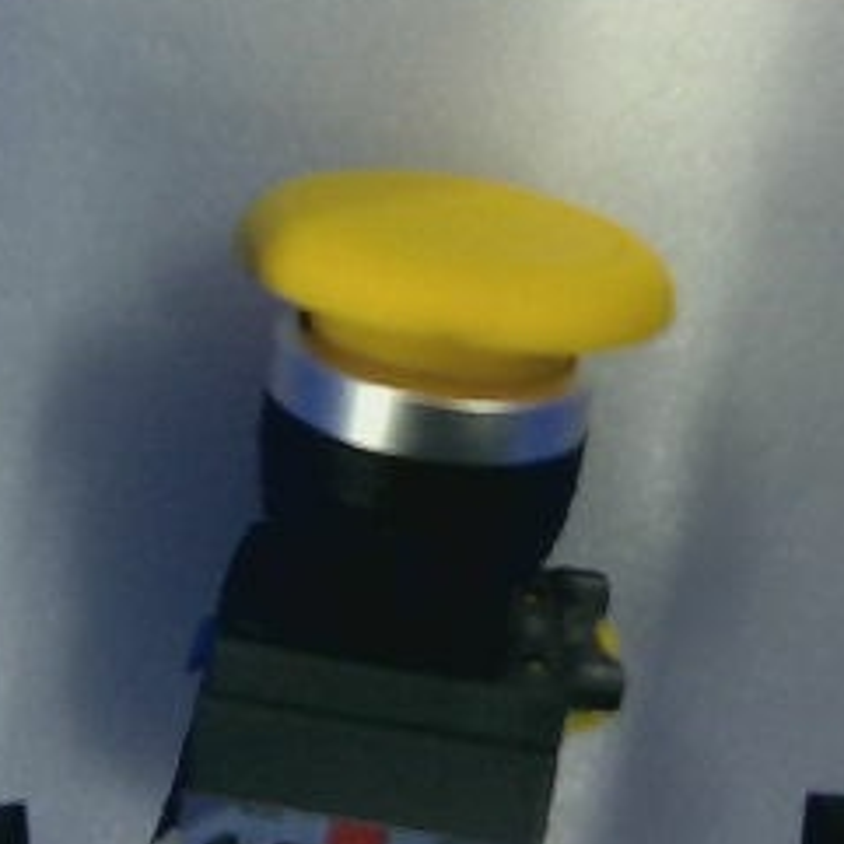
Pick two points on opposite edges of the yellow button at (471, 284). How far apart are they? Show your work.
Physical size ≈ 4.8 cm
Opposite edges: (242, 254), (669, 311)
Apparent size = sqrt((669 - 242)^2 + (311 - 254)^2) = 431 px
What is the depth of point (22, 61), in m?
0.192
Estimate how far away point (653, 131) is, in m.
0.187
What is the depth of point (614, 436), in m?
0.194
